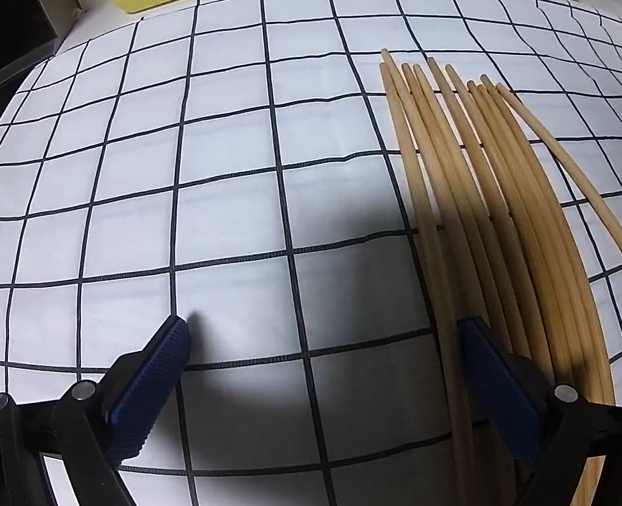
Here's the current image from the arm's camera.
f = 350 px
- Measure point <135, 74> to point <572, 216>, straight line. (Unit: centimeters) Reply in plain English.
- The vector from point <135, 74> to point <572, 216> has a length of 25.7 centimeters.
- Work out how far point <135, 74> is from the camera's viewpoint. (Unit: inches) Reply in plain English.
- The estimated depth of point <135, 74> from the camera is 6.9 inches.
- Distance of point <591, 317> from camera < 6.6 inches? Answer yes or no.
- Yes.
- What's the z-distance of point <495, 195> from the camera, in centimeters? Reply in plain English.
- The camera is separated from point <495, 195> by 13.1 centimeters.
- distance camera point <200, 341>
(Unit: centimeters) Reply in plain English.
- Point <200, 341> is at a depth of 11.7 centimeters.
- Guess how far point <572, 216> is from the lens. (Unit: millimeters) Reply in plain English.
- Relative to the camera, point <572, 216> sits at a depth of 129 millimeters.
